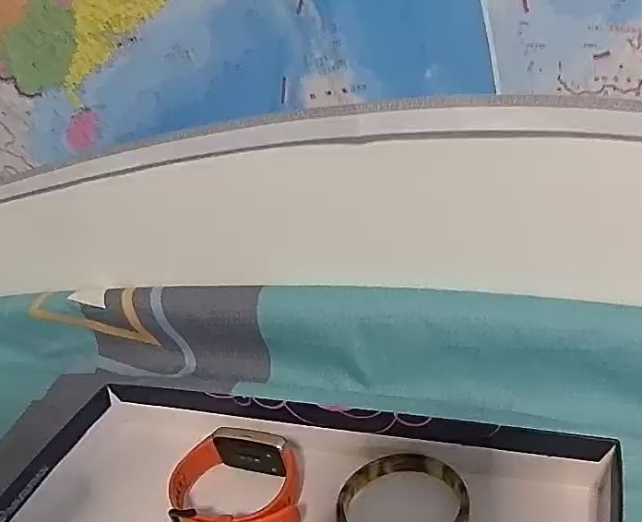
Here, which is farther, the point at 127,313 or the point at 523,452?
the point at 127,313

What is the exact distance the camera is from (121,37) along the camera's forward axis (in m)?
0.333

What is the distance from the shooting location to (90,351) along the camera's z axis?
455mm

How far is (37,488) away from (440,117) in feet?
0.999

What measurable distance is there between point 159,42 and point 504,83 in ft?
0.660

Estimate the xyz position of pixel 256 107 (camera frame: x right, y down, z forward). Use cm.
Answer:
(-3.5, -9.3, 32.8)

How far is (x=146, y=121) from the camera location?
35.9 centimetres

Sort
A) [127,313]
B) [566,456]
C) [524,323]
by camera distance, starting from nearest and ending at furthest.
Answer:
[566,456] → [524,323] → [127,313]

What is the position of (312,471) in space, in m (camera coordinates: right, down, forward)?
(-0.003, 0.105, 0.271)

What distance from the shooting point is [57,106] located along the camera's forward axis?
377mm

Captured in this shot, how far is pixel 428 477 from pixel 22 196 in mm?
392

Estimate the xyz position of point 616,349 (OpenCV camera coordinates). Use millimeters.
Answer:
(165, 39, 281)

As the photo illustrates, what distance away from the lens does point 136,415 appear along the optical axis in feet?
1.084

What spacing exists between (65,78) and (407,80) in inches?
9.27

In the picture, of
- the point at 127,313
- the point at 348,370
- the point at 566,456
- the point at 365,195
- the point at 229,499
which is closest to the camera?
the point at 566,456

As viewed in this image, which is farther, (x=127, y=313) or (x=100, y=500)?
(x=127, y=313)

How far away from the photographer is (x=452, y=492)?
0.244 metres

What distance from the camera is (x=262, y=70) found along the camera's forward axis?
316mm

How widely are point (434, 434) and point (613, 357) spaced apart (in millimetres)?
118

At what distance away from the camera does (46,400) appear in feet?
1.252

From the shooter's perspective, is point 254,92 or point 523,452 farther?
point 254,92

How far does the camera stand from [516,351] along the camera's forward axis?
1.005ft

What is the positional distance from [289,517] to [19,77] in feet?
1.197
